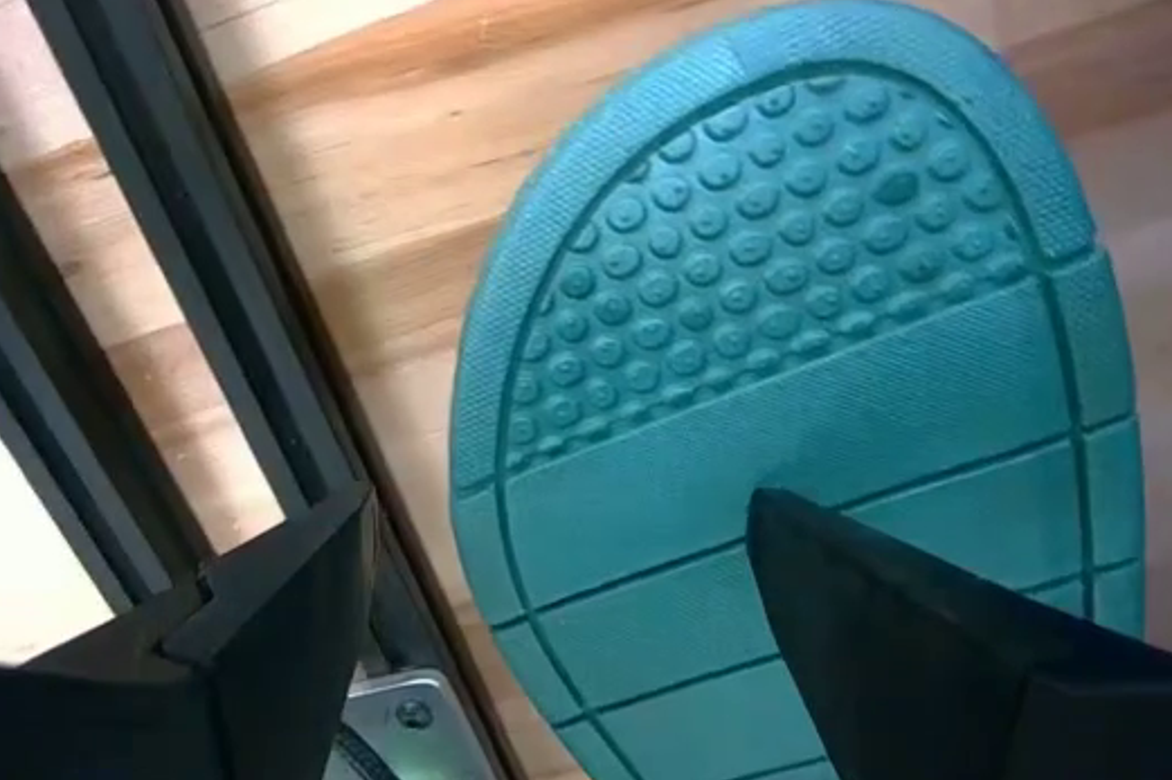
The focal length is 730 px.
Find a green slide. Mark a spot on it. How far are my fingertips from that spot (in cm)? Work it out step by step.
Where the fingertips would meet: at (566, 516), depth ≈ 11.0 cm
Green slide: at (795, 302), depth ≈ 10.6 cm
Ahead = object depth − fingertip depth = 10.6 − 11.0 = -0.4 cm
Right of the fingertips ≈ 3.3 cm
Down from the fingertips ≈ -3.2 cm
Total distance = √(ahead² + right² + down²) = √((-0.4)² + 3.3² + (-3.2)²) = 4.6 cm
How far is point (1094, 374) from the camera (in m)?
0.108
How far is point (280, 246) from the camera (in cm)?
15.8
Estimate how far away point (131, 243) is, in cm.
15.9
